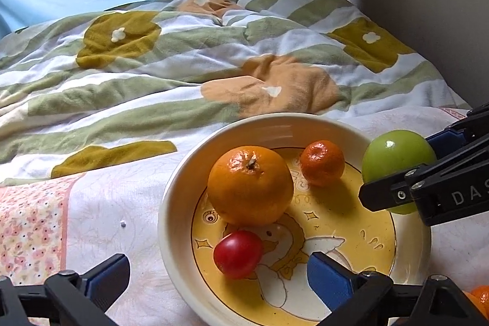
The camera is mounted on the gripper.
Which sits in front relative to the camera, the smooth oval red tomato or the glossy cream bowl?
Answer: the smooth oval red tomato
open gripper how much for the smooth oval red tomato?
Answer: approx. 3.6 centimetres
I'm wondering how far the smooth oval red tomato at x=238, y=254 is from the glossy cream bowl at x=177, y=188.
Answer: approx. 7.1 centimetres
